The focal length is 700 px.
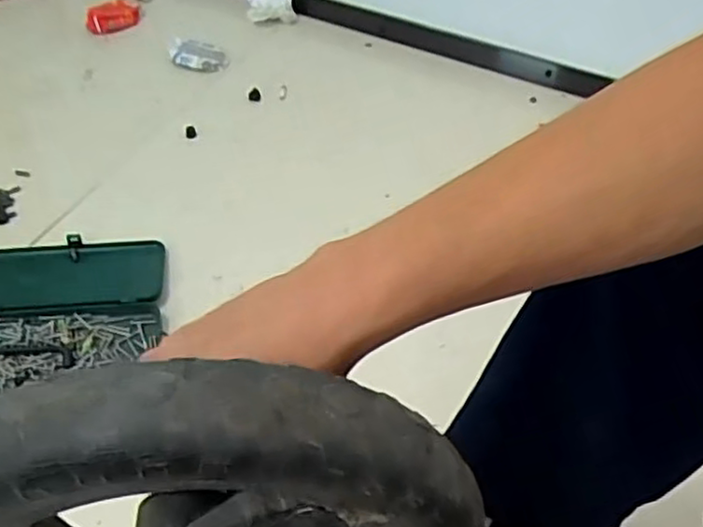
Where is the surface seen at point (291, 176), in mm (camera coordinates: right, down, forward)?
(-94, -136, 1097)

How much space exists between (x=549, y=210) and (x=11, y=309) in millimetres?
759

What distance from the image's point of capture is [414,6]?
1.20 metres

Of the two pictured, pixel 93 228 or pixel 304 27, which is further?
pixel 304 27

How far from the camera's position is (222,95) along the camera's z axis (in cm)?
118.2

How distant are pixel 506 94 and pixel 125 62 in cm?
67.0

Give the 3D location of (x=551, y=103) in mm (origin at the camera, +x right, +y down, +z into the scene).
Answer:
(351, -283, 1259)

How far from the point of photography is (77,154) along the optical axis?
106.5 centimetres

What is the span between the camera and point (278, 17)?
4.349 ft

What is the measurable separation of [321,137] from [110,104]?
35.3 centimetres

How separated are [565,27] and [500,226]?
3.591 feet

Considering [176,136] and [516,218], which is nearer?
[516,218]

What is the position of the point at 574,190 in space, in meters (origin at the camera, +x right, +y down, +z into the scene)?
(0.089, -0.029, 0.285)

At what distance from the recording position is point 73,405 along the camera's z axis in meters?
0.23

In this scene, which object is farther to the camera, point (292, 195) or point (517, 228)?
point (292, 195)

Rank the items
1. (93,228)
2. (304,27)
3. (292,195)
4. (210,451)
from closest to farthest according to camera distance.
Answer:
(210,451) < (93,228) < (292,195) < (304,27)

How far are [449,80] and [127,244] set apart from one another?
0.64 m

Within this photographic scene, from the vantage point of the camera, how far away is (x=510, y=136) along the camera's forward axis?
4.094 ft

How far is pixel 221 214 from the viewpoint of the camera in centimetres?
99.6

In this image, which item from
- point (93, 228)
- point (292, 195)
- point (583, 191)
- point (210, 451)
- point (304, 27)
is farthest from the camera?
point (304, 27)

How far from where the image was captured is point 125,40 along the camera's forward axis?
122.5 centimetres

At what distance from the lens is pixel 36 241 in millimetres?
945

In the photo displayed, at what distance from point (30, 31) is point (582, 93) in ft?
3.22
